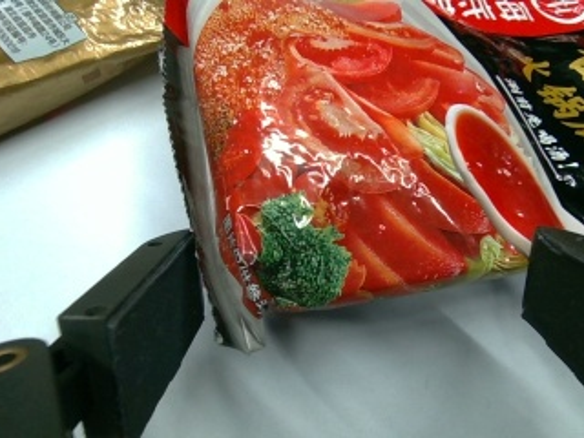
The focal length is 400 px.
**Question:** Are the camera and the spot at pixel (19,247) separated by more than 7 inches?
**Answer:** no

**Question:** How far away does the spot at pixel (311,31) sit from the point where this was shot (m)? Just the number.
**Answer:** 0.115

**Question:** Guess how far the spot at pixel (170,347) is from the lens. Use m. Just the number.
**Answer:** 0.077

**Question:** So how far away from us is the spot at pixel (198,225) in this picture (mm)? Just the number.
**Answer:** 92

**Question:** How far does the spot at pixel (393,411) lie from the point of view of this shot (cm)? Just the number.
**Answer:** 10.2

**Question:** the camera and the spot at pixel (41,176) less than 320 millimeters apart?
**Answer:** yes

